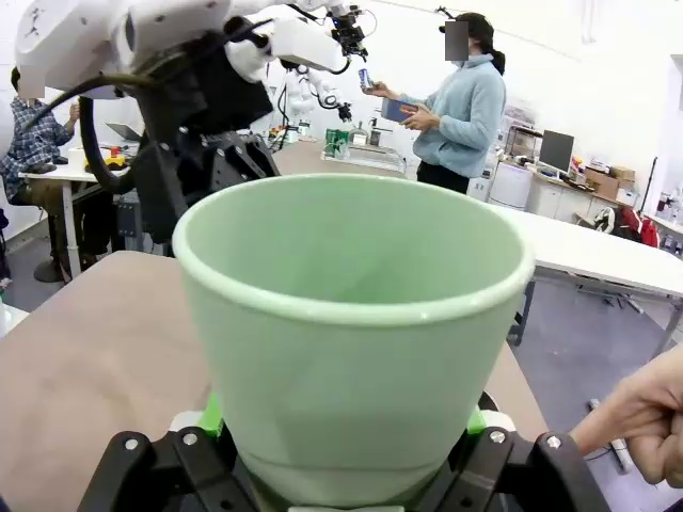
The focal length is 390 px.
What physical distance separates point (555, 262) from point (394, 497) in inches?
35.90

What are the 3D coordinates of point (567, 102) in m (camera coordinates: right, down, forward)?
(2.795, -2.026, 3.972)

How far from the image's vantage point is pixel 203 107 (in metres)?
0.229

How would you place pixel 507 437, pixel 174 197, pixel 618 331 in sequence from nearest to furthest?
pixel 507 437 < pixel 174 197 < pixel 618 331

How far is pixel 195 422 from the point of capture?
97mm

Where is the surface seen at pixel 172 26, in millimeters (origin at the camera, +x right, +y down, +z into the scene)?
(-108, -149, 191)

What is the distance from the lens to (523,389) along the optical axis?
1.258ft

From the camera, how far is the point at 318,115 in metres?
3.436

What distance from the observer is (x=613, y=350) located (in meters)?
2.189

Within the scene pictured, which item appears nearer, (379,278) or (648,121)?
(379,278)

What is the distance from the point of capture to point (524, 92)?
4171 millimetres

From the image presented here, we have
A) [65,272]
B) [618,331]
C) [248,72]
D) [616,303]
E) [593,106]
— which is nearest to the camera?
[248,72]

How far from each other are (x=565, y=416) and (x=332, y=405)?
6.537ft

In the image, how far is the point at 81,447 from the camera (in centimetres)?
22.6

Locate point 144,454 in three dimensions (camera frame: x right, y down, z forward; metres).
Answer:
(-0.051, 0.048, 0.080)

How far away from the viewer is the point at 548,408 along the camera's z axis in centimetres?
162.6

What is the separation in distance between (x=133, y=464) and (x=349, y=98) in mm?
3684

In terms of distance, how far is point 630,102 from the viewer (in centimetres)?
318.0

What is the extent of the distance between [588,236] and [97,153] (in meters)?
1.438

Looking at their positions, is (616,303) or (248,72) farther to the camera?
(616,303)

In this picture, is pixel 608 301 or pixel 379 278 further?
pixel 608 301

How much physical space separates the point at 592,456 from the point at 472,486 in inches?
71.99

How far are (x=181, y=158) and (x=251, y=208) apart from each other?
143mm
